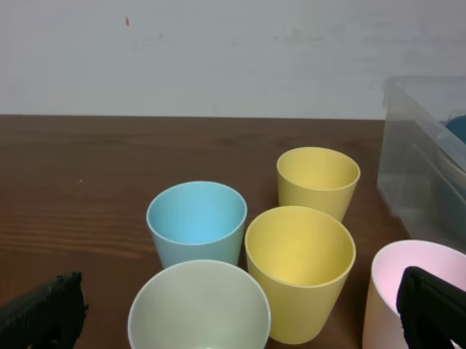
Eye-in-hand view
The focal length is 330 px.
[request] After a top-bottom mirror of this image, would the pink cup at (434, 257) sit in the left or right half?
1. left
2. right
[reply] 2
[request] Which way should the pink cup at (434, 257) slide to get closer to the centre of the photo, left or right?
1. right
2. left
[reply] 2
